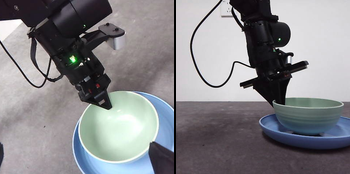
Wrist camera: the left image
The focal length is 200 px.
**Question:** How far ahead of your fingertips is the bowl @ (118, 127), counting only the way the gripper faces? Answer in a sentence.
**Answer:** The axial distance from the jaws to the bowl @ (118, 127) is 9.3 inches.

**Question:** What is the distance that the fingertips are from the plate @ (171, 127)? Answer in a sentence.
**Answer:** The distance from the fingertips to the plate @ (171, 127) is 11.0 inches.

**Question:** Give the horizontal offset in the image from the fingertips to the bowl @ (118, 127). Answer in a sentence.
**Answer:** The off-center distance of the bowl @ (118, 127) from the gripper centerline is 3.3 inches to the right.

